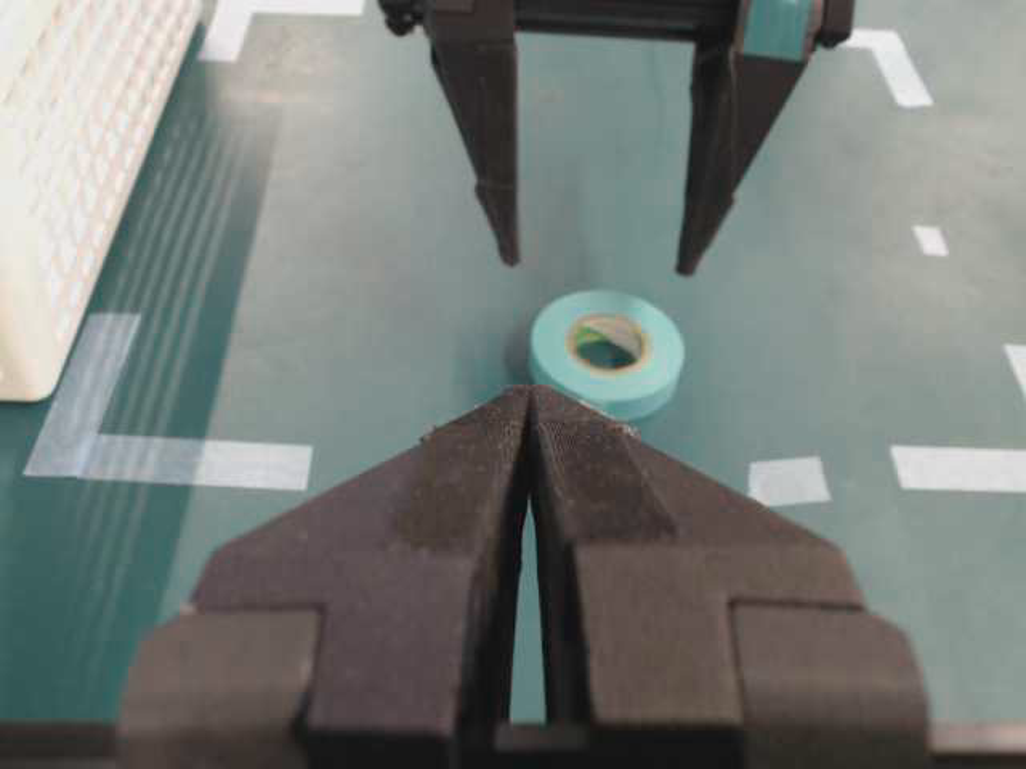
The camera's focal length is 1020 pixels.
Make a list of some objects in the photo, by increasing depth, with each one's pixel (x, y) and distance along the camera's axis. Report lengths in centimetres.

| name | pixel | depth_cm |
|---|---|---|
| white plastic basket | [85, 85] | 33.9 |
| teal tape roll | [616, 353] | 37.4 |

